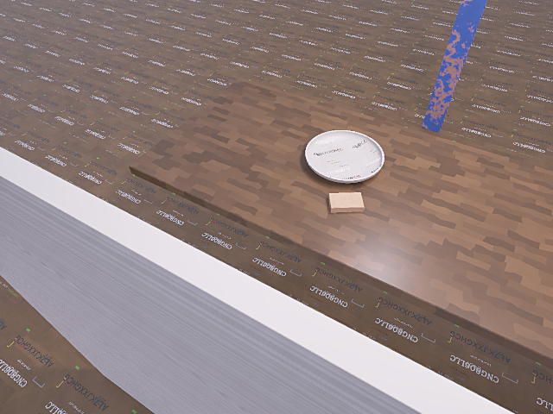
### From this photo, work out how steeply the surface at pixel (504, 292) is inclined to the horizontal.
About 0°.

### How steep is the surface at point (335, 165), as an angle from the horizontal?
About 0°.

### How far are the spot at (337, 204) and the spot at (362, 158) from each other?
About 20 centimetres.

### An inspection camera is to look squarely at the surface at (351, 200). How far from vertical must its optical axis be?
About 0°.

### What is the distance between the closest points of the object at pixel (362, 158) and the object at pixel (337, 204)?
About 3 centimetres.

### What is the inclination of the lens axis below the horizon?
About 48°.

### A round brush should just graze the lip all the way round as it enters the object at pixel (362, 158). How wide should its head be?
About 19 centimetres.

